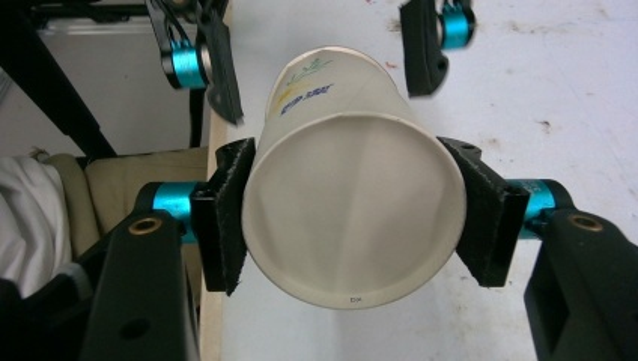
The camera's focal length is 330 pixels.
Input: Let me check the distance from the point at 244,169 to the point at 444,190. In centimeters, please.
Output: They're about 5.1cm apart.
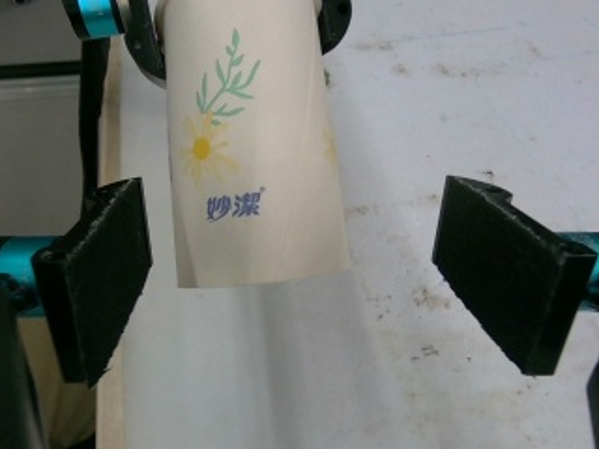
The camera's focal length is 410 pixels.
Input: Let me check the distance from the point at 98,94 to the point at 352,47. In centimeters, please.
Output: They're about 23.3cm apart.
